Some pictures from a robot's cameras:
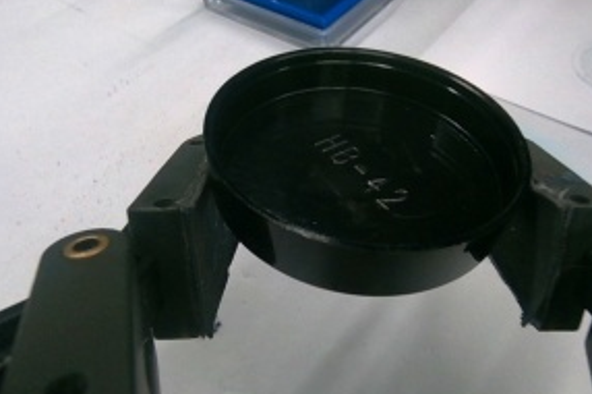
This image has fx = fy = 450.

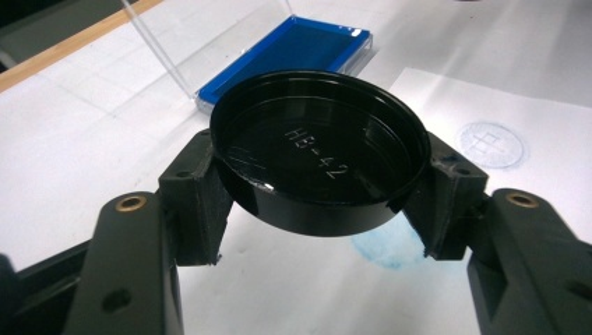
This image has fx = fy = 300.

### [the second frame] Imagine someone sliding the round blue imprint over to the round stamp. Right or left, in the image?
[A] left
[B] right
[B]

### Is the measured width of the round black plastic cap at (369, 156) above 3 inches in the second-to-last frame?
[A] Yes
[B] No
[B]

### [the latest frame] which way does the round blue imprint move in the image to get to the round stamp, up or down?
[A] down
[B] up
[B]

